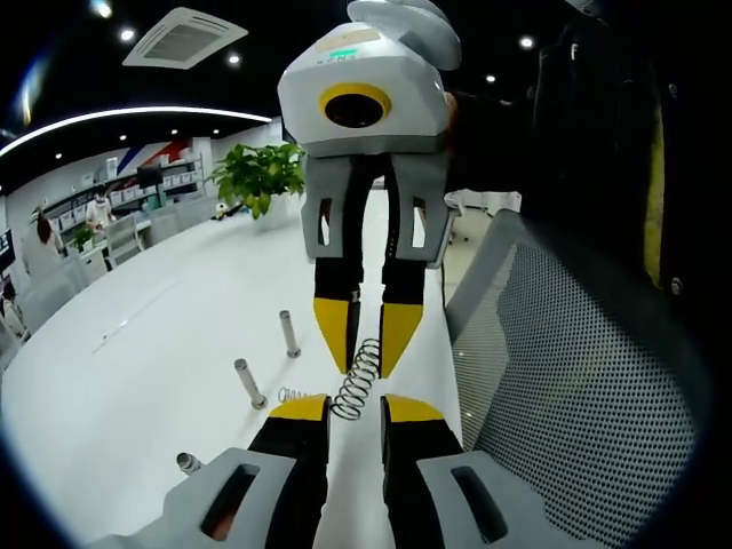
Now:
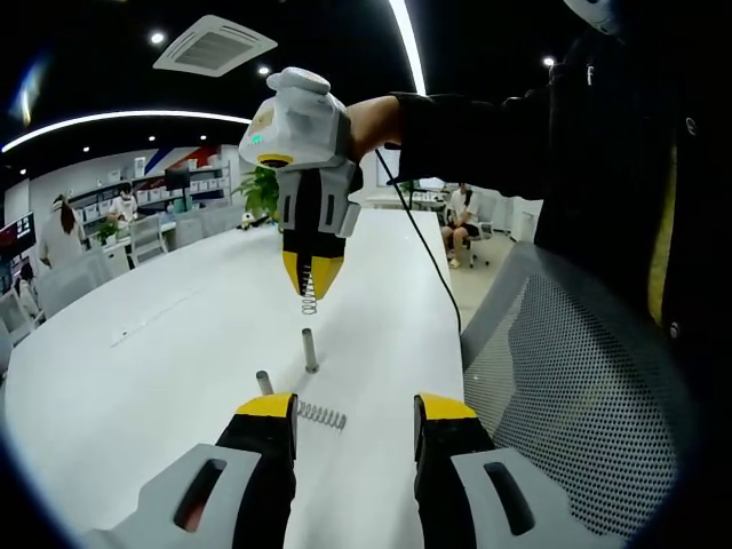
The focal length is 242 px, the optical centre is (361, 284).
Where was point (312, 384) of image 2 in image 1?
[295, 370]
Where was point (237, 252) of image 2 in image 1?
[212, 242]
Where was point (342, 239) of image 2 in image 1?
moved
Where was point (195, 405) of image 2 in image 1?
[177, 403]
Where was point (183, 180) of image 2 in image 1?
[156, 176]
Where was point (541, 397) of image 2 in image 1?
[536, 368]
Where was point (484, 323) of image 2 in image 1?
[468, 296]
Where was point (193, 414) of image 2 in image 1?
[177, 413]
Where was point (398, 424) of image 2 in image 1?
hidden
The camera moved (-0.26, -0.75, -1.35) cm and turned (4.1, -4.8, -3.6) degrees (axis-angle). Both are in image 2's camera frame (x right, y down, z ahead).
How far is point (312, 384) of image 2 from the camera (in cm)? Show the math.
Match in image 1: (295, 370)
Lens distortion: too large to triangulate
Depth by eye ≈ 26.0 cm
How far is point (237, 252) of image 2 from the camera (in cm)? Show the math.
Match in image 1: (212, 242)
Lens distortion: too large to triangulate
Depth by eye ≈ 82.1 cm
